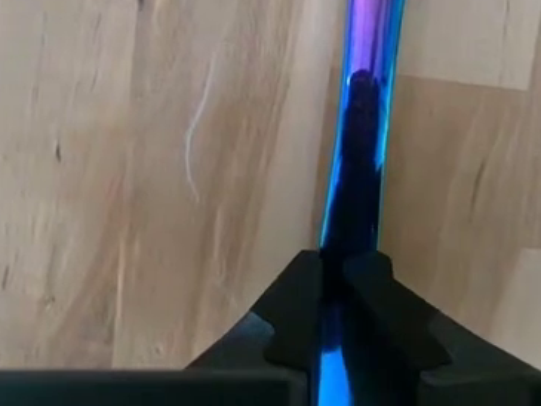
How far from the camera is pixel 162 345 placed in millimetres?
118

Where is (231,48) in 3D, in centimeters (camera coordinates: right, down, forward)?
(-0.8, -3.4, 10.5)

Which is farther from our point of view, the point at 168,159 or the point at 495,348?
the point at 168,159

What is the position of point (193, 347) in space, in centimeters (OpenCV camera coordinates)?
(-1.8, 3.5, 11.7)

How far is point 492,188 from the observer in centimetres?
10.6

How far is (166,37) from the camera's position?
0.346ft

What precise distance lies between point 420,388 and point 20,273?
99mm

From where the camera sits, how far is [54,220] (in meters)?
0.114

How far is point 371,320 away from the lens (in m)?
0.075

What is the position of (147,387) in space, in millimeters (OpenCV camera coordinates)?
(-9, 13, 36)

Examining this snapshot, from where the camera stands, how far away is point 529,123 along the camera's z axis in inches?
4.05

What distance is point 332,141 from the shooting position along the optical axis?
0.350ft

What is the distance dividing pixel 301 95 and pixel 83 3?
0.052 meters

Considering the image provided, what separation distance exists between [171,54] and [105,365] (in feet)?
0.250

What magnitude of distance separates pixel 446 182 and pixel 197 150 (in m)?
0.057

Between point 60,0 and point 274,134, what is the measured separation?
5.6cm

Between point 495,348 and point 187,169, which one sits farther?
point 187,169

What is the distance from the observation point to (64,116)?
110mm

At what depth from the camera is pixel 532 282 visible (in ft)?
0.357

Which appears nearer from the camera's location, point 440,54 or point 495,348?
point 495,348

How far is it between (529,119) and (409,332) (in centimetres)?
6.3
